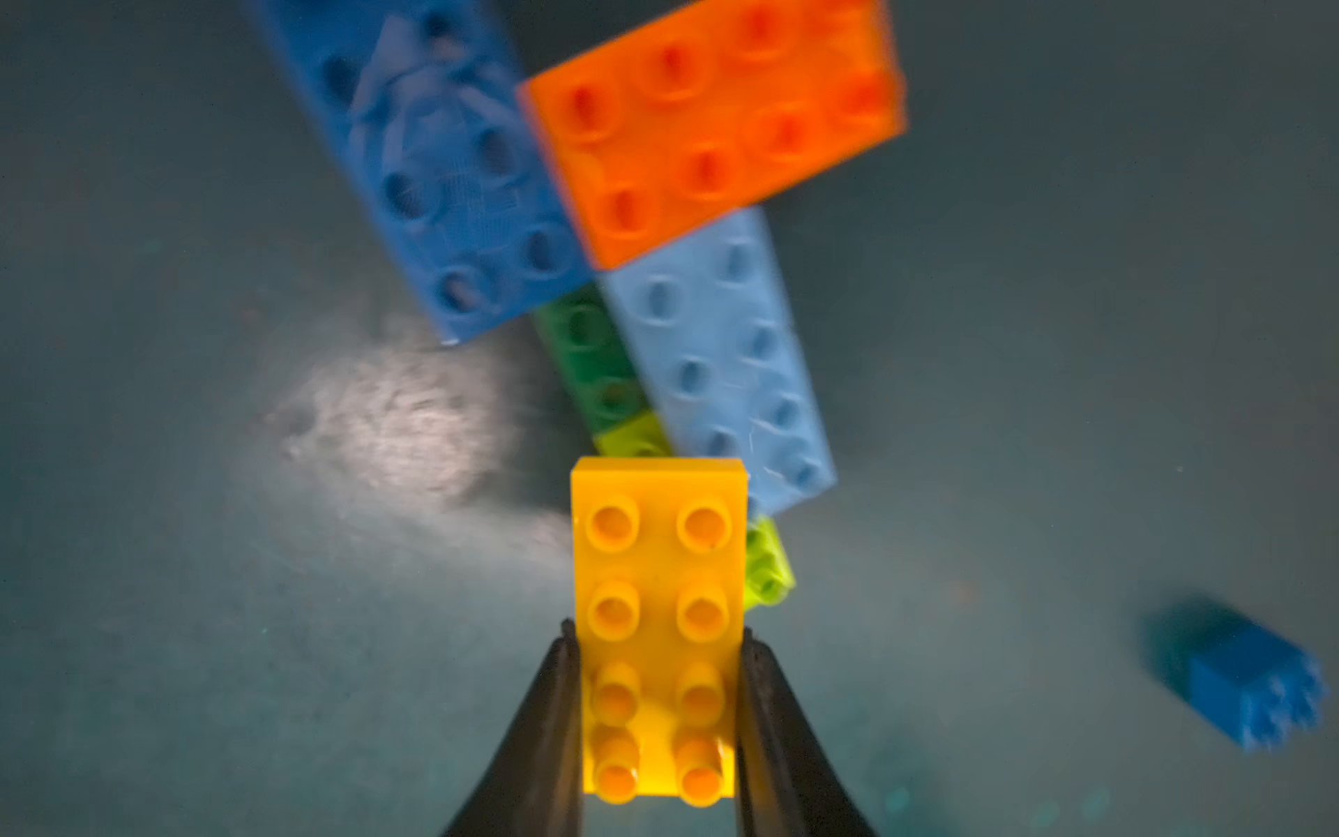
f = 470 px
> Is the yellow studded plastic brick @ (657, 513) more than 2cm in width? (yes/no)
Yes
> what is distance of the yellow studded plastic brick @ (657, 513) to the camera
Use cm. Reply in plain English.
In this image, the depth of the yellow studded plastic brick @ (657, 513) is roughly 8.3cm.
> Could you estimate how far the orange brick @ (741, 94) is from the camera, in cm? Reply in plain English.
The orange brick @ (741, 94) has a depth from the camera of 8.5cm.
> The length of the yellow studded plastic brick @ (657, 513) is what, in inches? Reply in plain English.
Measured end to end, the yellow studded plastic brick @ (657, 513) is approximately 2.4in.
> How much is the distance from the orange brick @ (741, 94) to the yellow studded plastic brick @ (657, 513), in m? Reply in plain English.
The distance of the orange brick @ (741, 94) from the yellow studded plastic brick @ (657, 513) is about 0.072m.
